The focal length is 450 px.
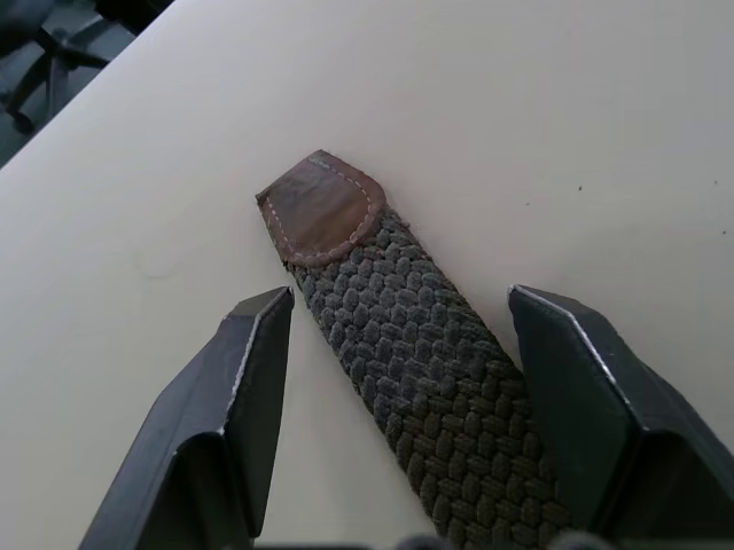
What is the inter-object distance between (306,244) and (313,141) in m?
0.046

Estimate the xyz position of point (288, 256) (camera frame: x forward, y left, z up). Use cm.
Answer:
(12.9, 2.2, 0.5)

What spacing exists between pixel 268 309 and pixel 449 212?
6.2 cm

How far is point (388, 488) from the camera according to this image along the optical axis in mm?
96

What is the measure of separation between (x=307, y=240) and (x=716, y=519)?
102 mm

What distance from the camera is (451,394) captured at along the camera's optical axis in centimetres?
8.9

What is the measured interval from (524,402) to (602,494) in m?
0.023

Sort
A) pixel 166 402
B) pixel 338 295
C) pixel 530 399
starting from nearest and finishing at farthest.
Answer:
pixel 166 402 → pixel 530 399 → pixel 338 295

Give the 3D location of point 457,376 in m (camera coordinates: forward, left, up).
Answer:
(0.091, -0.018, -0.021)

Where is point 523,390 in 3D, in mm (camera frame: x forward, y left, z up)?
(86, -30, -22)

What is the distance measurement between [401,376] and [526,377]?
2.5cm

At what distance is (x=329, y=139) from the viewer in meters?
0.152

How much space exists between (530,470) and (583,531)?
14 millimetres

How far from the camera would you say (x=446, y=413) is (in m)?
0.088

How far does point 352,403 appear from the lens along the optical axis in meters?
0.109

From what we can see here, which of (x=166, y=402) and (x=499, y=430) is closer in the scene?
(x=166, y=402)

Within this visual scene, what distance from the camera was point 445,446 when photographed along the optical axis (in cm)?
8.6

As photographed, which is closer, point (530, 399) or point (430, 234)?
point (530, 399)

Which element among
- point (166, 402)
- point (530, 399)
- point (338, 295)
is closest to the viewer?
point (166, 402)

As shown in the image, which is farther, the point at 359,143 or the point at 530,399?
the point at 359,143

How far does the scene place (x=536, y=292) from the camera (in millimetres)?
85

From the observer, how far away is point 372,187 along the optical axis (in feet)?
0.418

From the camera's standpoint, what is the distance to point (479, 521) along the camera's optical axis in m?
0.079
